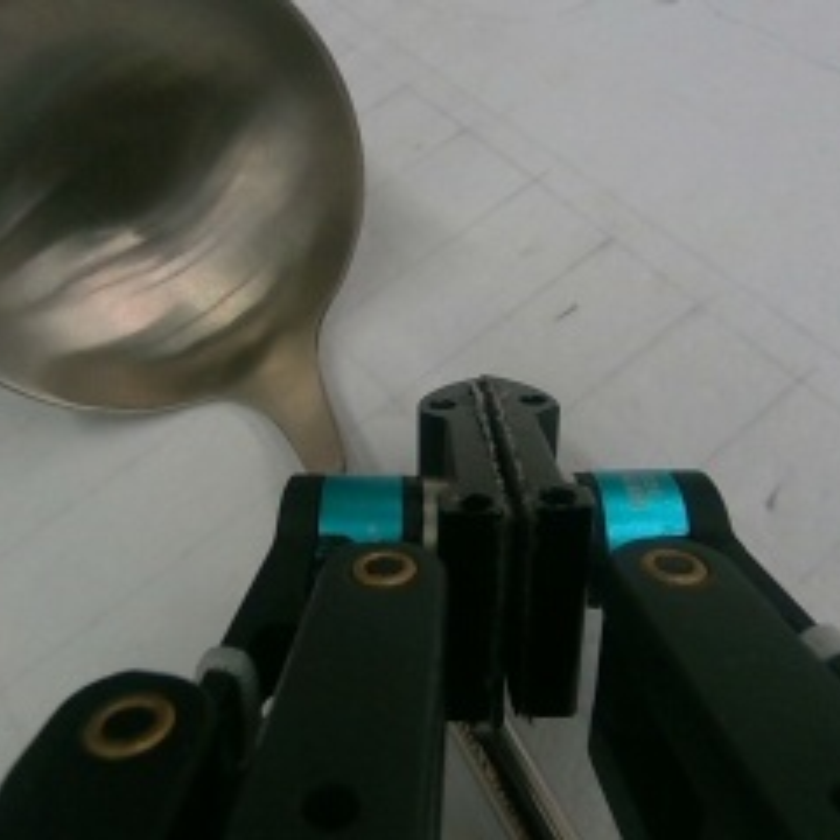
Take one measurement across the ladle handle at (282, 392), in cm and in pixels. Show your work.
Actual size ≈ 1.8 cm
Edges: (272, 347), (297, 456)
Size in pixels = √((297 − 272)² + (456 − 347)²) = 112 px
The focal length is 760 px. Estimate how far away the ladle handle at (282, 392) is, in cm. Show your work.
Distance from the camera = focal length × actual size / size in pixels = 760 × 1.8 / 112 = 12.2 cm
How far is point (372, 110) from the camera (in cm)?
15.3
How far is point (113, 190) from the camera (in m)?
0.115
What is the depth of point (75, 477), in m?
0.121
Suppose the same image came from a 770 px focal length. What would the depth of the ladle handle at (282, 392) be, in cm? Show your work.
Distance from the camera = focal length × actual size / size in pixels = 770 × 1.8 / 112 = 12.4 cm
